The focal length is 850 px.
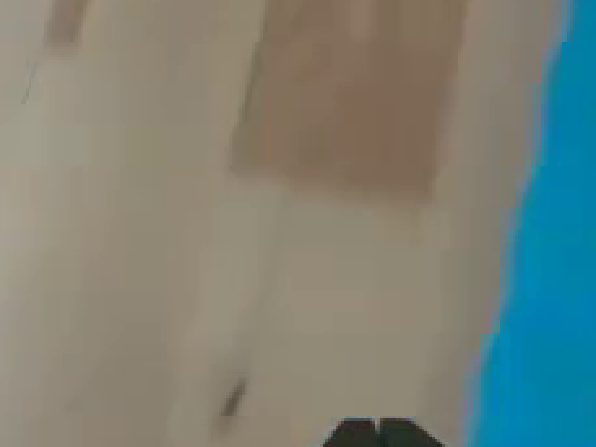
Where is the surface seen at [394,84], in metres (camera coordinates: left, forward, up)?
(-0.021, 0.192, 0.031)

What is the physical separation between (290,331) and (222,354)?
15 mm

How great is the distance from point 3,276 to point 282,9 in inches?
3.51

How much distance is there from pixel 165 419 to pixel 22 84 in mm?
89

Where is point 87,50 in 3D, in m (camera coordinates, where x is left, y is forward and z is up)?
(0.050, 0.207, 0.041)

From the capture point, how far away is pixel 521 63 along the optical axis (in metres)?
0.189

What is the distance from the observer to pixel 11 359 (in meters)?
0.187

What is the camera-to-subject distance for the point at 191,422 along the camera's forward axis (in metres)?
0.176

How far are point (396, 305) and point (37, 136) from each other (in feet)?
0.308

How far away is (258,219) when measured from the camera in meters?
0.188

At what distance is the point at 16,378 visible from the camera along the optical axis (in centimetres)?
18.5

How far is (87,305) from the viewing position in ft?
0.616

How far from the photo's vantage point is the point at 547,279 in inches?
6.85

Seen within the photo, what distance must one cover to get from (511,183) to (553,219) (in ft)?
0.038

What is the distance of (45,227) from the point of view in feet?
0.640

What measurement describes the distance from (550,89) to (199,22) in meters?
0.082

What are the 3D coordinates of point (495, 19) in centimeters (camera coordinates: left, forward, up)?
(-4.4, 19.3, 4.5)

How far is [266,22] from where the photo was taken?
202 mm
